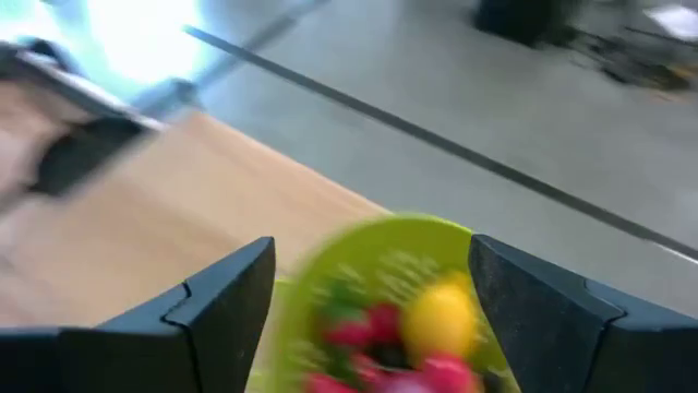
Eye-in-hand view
Along the viewing direction, how far away is the surface at <172, 186>, in feet? Reply in plain English.
=> 1.0 feet.
How much larger is the depth of the surface at <430, 95> than that of the surface at <31, 171>, in feet? Reply in plain English.
=> The surface at <430, 95> is 5.3 feet farther back.
How distant is the surface at <469, 83> from the surface at <430, 95>, in feet? Reply in plain English.
=> About 0.9 feet apart.
From the camera, how far is the surface at <553, 218>, in feet? Reply in plain English.
=> Roughly 5.1 feet from the viewpoint.
Do you think the surface at <469, 83> or the surface at <434, 311> is closer to the camera? Reply in plain English.
=> The surface at <434, 311> is the nearer one.
What depth would a depth sensor at the camera report for the surface at <493, 23>, in feet? Reply in plain English.
=> Close to 7.5 feet.
Distance, the surface at <434, 311> to the surface at <493, 23>, in feet? Reply in plain English.
=> My estimate is 8.4 feet.
How far is the surface at <553, 218> located from the surface at <31, 171>, in feet? Reply in plain English.
=> roughly 5.6 feet
